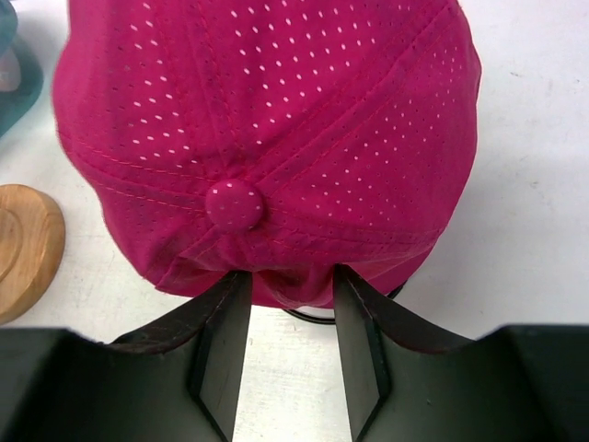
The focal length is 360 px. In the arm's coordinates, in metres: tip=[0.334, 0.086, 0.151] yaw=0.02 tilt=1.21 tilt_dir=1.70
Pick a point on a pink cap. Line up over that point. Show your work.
Pink cap: at (282, 140)
Spot straight below the gripper: (285, 265)
Offset right in the image ~ 0.017 m
Offset up in the image ~ 0.022 m
Image right, in the arm's axes = (cos(yaw), sin(yaw)) = (cos(0.02), sin(0.02)) = (1.000, 0.020)
Image up, in the arm's axes = (-sin(yaw), cos(yaw)) = (-0.020, 1.000)
Move = offset right * image right + offset up * image up = 0.017 * (1.000, 0.020) + 0.022 * (-0.020, 1.000) = (0.017, 0.022) m
Goal = tip + move = (0.334, 0.086) + (0.017, 0.022) = (0.351, 0.108) m
Length of the move = sqrt(0.017**2 + 0.022**2) = 0.028 m
Lined up already (within 0.02 m)? 0.028 >= 0.02, so no
